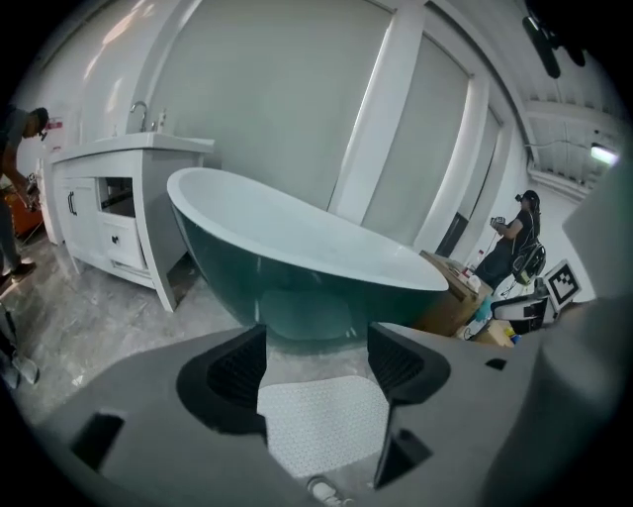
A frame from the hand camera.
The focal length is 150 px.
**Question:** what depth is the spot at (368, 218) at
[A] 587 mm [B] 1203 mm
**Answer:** [B] 1203 mm

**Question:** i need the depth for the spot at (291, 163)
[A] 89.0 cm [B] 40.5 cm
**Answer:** [A] 89.0 cm

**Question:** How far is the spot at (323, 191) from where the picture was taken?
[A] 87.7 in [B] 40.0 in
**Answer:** [B] 40.0 in

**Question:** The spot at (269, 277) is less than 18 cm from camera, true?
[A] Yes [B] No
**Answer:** [B] No

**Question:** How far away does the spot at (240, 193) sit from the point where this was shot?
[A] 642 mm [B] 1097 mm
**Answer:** [A] 642 mm

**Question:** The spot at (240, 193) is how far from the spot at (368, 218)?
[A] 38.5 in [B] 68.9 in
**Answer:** [A] 38.5 in

